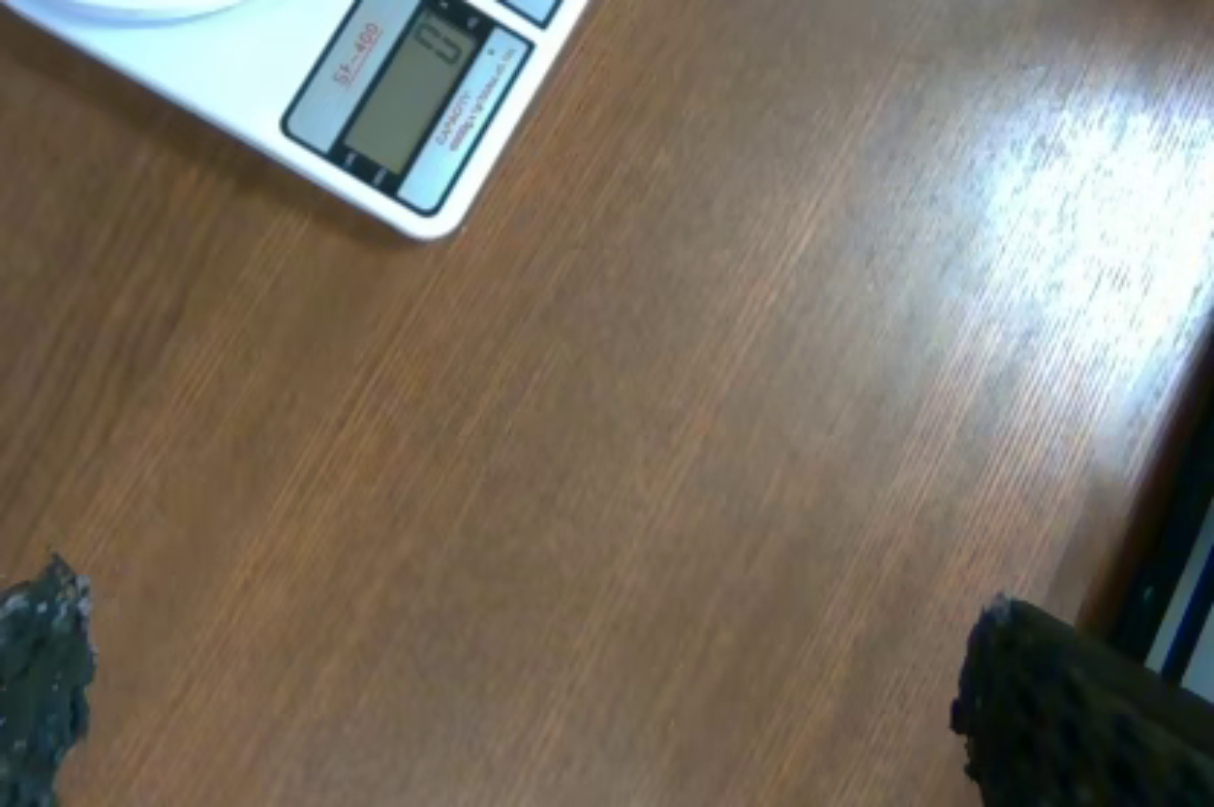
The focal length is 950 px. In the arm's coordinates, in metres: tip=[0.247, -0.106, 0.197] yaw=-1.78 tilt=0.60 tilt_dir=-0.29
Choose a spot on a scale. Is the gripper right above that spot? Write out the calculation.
Scale: at (349, 21)
Spot straight below the gripper: (498, 507)
Error right in the picture ≈ -0.049 m
Error up in the picture ≈ 0.150 m
Picture right, in the arm's axes = (cos(yaw), sin(yaw)) = (cos(-1.78), sin(-1.78)) = (-0.208, -0.978)
Picture up, in the arm's axes = (-sin(yaw), cos(yaw)) = (0.978, -0.208)
Move = error right * picture right + error up * picture up = -0.049 * (-0.208, -0.978) + 0.150 * (0.978, -0.208) = (0.157, 0.017) m
Target = tip + move = (0.247, -0.106) + (0.157, 0.017) = (0.404, -0.089) m
Distance to move = sqrt(0.157^2 + 0.017^2) = 0.158 m
Lined up (within 0.02 m)? 0.158 >= 0.02, so no
